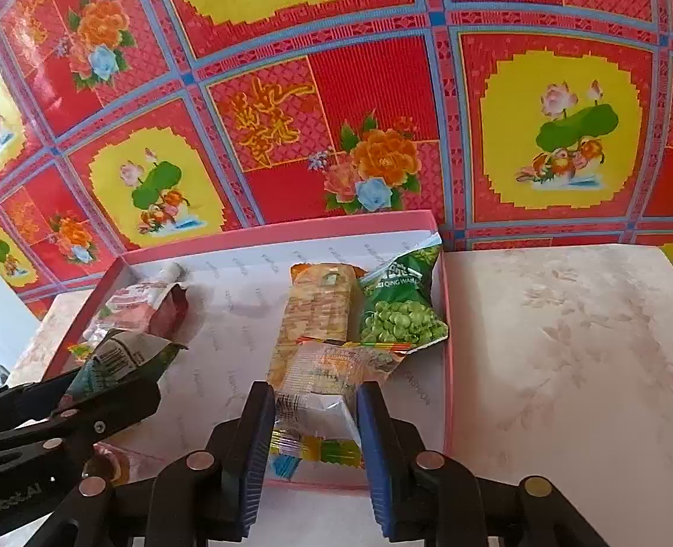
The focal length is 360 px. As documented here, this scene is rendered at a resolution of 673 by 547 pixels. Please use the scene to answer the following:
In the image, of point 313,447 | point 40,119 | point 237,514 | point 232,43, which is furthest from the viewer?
point 40,119

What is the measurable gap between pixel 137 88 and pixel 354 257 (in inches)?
7.67

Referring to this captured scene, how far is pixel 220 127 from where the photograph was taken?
0.21m

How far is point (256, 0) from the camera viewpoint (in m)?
0.15

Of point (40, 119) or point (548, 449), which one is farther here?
point (40, 119)

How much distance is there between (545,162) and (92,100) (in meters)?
0.31

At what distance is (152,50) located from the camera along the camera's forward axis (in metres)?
0.17

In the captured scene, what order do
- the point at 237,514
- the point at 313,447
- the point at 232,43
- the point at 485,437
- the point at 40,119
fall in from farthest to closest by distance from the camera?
the point at 40,119, the point at 232,43, the point at 485,437, the point at 313,447, the point at 237,514

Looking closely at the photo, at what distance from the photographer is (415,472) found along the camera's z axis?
73 mm

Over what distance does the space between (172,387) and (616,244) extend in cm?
34.0

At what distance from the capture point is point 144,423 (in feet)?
0.64

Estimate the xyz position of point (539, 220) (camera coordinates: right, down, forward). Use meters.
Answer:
(0.144, -0.039, 0.226)

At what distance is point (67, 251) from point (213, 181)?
0.21 metres

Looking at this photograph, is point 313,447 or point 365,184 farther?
point 365,184

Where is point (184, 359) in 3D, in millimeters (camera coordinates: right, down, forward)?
(-103, 57, 226)

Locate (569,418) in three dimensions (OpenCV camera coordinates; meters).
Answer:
(0.115, 0.068, 0.139)

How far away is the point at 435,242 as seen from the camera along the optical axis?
0.20 m

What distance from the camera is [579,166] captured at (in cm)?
18.9

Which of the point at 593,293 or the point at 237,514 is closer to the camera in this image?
the point at 237,514

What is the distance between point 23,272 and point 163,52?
36.8 cm

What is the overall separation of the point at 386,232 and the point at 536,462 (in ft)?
0.57

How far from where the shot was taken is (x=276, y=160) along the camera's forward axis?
0.23 meters

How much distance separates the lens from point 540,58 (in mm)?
151
